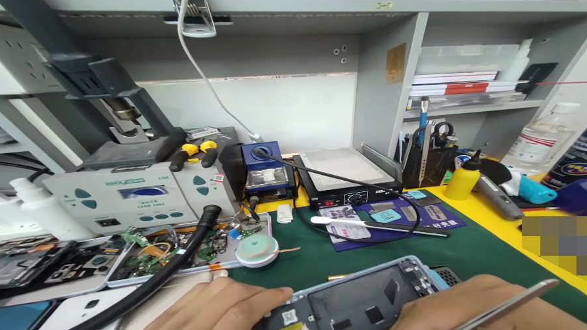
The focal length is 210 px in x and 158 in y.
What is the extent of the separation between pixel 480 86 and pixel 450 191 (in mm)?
233

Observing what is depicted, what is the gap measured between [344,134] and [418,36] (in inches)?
11.67

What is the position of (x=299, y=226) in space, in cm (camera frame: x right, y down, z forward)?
(1.0, 12.4, 30.8)

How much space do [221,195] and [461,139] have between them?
623 millimetres

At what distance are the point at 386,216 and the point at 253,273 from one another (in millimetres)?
210

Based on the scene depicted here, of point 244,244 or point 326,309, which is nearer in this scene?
point 326,309

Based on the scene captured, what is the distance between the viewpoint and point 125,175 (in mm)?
275

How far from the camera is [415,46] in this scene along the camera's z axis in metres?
0.292

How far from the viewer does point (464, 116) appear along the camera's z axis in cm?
51.4

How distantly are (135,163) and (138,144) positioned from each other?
53mm

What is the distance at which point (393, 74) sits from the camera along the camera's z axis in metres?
0.339

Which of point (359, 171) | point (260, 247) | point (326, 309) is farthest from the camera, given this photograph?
point (359, 171)

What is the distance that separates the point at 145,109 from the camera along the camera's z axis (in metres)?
0.298

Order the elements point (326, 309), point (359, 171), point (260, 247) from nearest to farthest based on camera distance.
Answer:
point (326, 309) < point (260, 247) < point (359, 171)

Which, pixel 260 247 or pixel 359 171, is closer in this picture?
pixel 260 247

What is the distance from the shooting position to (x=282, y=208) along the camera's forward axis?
1.156 feet

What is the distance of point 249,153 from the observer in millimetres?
405

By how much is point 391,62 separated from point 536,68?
0.303 metres

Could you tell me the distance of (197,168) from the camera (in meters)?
0.281

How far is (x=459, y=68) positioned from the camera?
12.94 inches

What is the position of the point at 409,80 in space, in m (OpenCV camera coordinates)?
(0.177, -0.169, 0.316)

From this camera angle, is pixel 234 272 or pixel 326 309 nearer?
pixel 326 309

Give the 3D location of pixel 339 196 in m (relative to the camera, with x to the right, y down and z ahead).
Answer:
(0.074, 0.068, 0.327)
